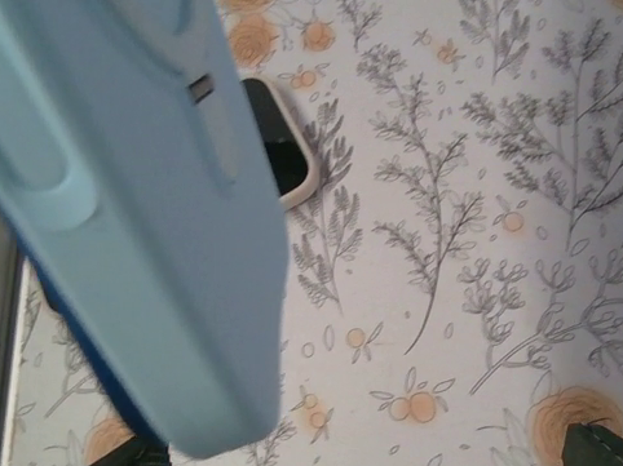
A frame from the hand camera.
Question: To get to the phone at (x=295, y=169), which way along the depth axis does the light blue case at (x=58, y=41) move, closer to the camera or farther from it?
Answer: farther

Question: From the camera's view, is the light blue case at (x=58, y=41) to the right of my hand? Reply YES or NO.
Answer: NO

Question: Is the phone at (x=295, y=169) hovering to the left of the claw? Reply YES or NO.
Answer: YES

